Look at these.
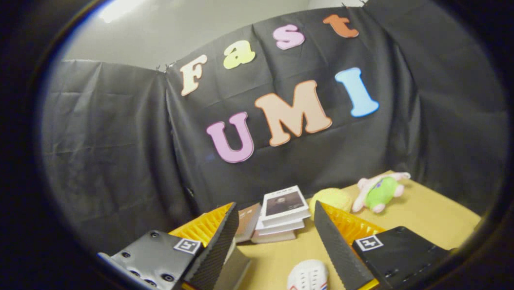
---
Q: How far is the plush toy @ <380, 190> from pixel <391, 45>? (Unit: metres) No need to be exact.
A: 1.00 m.
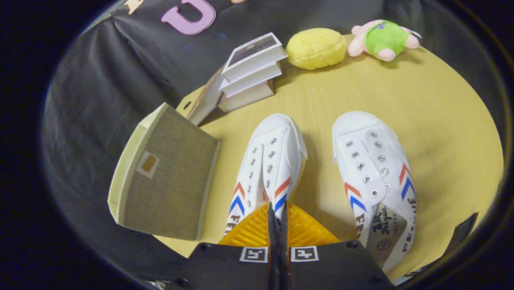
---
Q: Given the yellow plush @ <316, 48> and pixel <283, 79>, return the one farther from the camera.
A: Pixel <283, 79>.
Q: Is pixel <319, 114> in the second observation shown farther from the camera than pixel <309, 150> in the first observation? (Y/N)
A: N.
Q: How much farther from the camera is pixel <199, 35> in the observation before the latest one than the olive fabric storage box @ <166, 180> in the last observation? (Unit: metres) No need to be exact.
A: 0.83 m.
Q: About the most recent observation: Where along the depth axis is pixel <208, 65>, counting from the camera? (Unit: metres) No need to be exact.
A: 0.80 m.
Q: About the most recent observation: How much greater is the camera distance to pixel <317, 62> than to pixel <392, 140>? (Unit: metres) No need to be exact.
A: 0.17 m.
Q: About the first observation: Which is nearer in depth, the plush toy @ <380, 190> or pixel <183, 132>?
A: The plush toy @ <380, 190>.
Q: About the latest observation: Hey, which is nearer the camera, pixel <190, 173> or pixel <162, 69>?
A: Pixel <190, 173>.
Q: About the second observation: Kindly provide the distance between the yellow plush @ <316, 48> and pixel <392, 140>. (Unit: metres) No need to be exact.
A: 0.28 m.
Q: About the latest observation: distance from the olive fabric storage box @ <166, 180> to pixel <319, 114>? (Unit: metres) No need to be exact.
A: 0.31 m.
